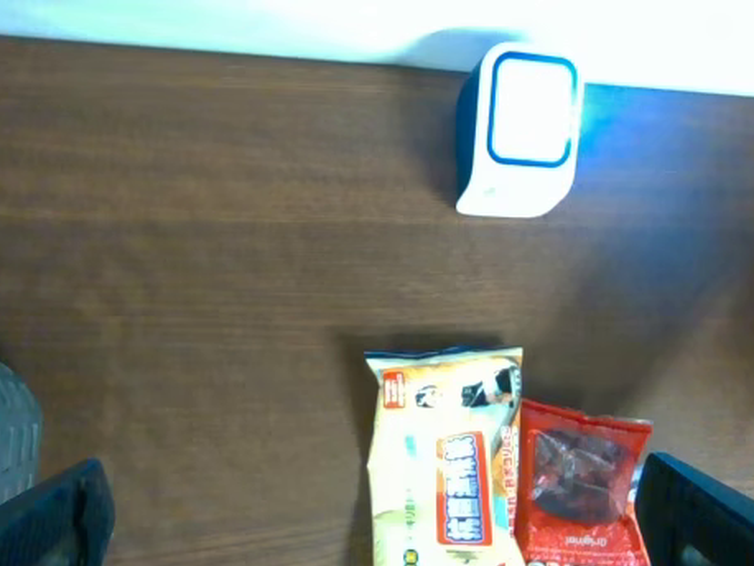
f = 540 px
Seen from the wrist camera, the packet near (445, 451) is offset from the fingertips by five centimetres right.
